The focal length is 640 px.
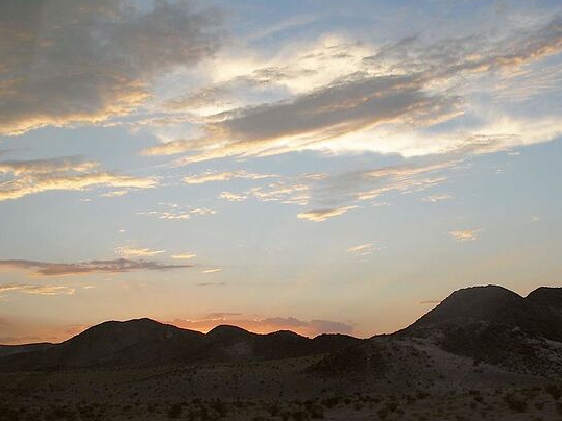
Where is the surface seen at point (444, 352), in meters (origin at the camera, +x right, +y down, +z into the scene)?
(17.77, 15.46, 69.38)

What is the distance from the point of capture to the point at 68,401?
63732 mm

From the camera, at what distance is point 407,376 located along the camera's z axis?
200 ft

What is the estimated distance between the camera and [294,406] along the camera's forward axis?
42.8m

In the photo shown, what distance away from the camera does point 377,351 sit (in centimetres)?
6742

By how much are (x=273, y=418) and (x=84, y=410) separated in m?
19.4

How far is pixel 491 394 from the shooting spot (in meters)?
42.6

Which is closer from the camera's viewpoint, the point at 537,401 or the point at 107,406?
the point at 537,401

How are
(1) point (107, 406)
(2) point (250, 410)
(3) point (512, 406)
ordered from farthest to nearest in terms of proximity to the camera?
(1) point (107, 406) → (2) point (250, 410) → (3) point (512, 406)

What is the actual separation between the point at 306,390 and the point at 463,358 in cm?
1785

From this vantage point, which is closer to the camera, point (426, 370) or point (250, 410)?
point (250, 410)

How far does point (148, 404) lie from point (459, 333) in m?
39.9

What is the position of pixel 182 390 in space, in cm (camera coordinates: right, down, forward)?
(-1026, 1886, 6740)

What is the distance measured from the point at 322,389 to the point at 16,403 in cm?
2915

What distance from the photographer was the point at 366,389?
5833 centimetres

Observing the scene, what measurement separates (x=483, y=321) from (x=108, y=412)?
49.8 metres

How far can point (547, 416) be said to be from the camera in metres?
25.3

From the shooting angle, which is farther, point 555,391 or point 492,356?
point 492,356

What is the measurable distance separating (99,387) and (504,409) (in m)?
60.6

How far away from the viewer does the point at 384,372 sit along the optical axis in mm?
62300

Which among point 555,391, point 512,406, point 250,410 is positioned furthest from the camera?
point 250,410

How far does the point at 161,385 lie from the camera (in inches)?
2820

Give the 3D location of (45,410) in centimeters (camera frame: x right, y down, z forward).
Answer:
(-1880, 1595, 5148)
